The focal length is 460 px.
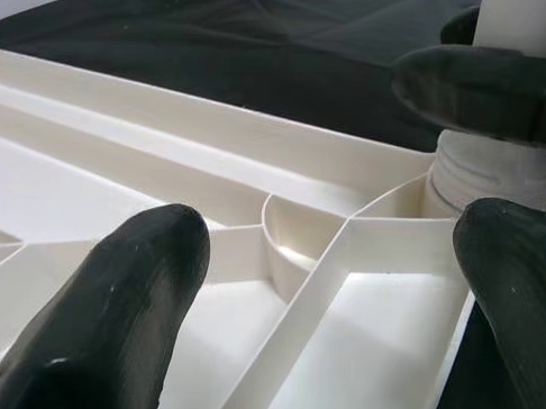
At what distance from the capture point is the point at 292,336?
0.521 ft

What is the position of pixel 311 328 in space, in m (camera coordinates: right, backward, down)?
(0.015, -0.168, 0.046)

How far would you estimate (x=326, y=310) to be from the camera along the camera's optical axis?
0.575ft

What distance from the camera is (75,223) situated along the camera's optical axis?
24.1cm

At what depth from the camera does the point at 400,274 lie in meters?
0.18

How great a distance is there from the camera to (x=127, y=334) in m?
0.06

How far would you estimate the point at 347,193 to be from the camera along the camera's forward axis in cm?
22.1

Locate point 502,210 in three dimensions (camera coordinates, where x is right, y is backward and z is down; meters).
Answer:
(0.044, -0.085, 0.001)

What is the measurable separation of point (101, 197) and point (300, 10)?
361 mm

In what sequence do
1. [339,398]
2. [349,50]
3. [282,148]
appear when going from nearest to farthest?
[339,398]
[282,148]
[349,50]

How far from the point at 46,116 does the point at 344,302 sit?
0.792ft

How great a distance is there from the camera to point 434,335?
159 mm

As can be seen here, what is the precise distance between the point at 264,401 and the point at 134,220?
89mm

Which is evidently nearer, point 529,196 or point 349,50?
point 529,196

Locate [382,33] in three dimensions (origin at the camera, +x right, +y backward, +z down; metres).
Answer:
(0.107, -0.431, -0.167)

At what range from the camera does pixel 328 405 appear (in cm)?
14.7

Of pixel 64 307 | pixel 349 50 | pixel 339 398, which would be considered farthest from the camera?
pixel 349 50

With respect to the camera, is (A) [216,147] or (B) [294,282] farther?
(A) [216,147]

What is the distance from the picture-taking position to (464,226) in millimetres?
95

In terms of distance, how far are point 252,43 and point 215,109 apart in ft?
0.71

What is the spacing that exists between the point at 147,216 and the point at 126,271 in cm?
2.2

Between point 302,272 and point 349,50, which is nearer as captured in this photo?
point 302,272

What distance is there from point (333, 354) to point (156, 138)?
6.76 inches
